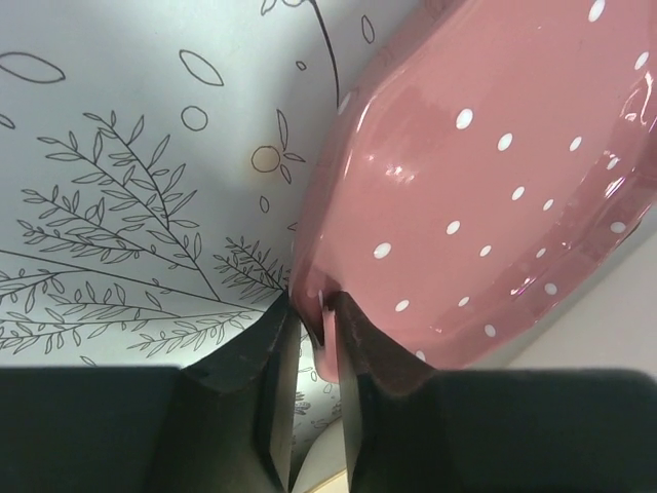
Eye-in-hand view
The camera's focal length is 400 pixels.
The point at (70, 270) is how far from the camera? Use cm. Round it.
I'd estimate 10 cm.

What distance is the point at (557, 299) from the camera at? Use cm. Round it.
The camera is 22 cm from the point at (557, 299).

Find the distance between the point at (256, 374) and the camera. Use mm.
The camera is 72 mm from the point at (256, 374).

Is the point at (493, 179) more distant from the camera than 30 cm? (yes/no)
No.

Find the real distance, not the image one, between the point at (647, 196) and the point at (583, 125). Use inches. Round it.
Around 3 in.

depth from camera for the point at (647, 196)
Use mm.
The camera is 195 mm from the point at (647, 196).

